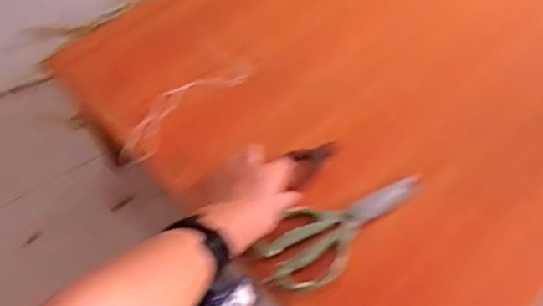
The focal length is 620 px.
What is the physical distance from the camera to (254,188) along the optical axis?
2.103 feet

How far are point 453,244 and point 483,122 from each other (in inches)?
7.54

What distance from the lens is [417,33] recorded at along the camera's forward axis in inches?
34.98

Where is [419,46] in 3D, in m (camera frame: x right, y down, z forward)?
(0.211, -0.152, 0.877)

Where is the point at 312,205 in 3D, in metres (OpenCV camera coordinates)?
(0.047, 0.060, 0.711)

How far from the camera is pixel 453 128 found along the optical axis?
78.3cm

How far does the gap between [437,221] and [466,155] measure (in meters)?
0.106

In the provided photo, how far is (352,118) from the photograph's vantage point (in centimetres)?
80.9

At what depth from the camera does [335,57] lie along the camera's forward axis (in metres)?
0.889

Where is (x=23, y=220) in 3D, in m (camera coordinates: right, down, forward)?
(-0.422, 0.115, 1.051)

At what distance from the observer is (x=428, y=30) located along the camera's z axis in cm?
89.0

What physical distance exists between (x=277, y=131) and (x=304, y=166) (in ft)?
0.253

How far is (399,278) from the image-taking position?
2.143 ft

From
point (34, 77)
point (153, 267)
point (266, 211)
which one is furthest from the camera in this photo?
point (34, 77)

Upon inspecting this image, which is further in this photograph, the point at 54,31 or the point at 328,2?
the point at 54,31

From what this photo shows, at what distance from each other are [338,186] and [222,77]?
0.818 ft

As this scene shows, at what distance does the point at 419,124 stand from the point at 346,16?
0.772 ft

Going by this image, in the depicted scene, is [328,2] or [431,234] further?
[328,2]

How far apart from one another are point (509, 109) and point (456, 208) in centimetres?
17.9

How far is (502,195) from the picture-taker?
0.719 metres

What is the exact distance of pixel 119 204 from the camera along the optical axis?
1063 millimetres

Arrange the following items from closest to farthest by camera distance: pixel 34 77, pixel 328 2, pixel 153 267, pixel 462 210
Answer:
pixel 153 267 → pixel 462 210 → pixel 328 2 → pixel 34 77
